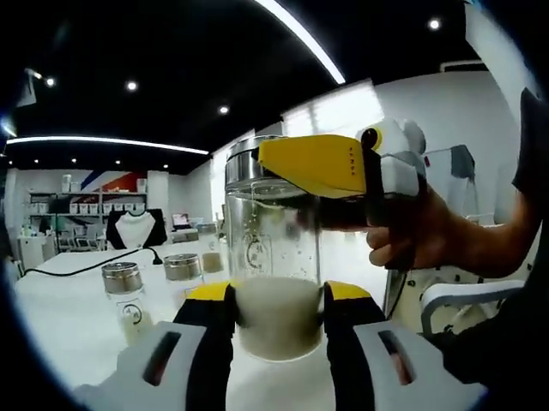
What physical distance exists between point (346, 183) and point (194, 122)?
3.913m

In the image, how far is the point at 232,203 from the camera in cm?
8.9

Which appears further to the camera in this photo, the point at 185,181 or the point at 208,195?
the point at 185,181

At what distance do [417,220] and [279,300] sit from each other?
12.2 cm

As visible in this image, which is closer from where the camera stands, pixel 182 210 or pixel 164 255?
pixel 164 255

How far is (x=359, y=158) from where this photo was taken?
72 mm

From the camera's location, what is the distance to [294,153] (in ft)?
0.213

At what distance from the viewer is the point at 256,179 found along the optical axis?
82 millimetres

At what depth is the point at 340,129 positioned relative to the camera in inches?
91.41

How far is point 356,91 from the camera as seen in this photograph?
2.112 metres

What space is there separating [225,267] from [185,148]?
3.793m

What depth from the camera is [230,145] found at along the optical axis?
3.798 m

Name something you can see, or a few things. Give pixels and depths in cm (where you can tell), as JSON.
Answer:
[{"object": "upright bottle", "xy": [273, 257], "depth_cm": 8.2}, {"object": "table", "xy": [69, 291]}]

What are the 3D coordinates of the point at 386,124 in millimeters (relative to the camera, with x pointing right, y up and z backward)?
(99, 75, -136)

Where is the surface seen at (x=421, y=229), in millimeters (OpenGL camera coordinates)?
(118, -22, -115)

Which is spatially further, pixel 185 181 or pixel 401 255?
pixel 185 181

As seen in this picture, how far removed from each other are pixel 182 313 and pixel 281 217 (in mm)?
71

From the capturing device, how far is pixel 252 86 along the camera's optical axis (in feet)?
7.896
